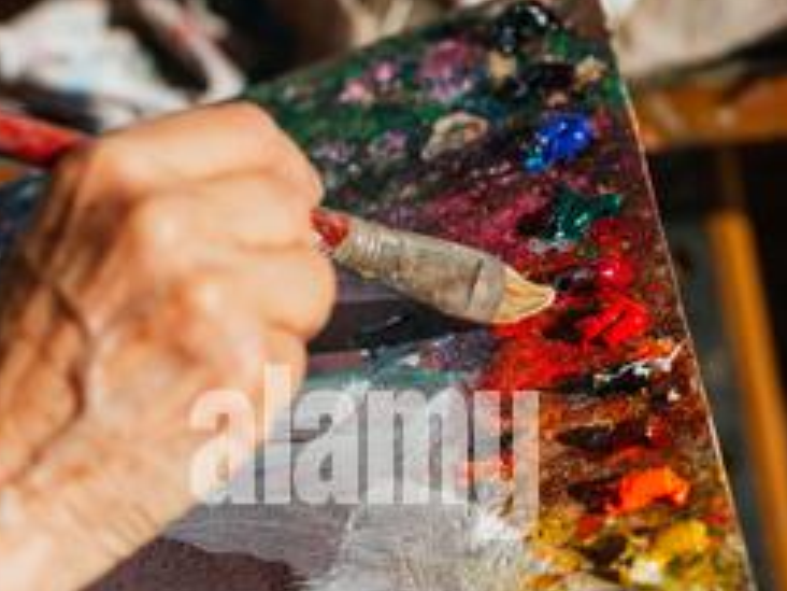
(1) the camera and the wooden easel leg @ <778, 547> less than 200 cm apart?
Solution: yep
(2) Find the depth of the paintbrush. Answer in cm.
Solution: 69.6 cm
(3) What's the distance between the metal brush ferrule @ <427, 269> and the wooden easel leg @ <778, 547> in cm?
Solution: 29.9 cm
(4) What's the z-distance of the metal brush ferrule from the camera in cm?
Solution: 76.6 cm
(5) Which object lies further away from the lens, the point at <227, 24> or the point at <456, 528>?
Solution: the point at <227, 24>
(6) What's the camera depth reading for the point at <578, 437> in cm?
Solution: 73.9 cm
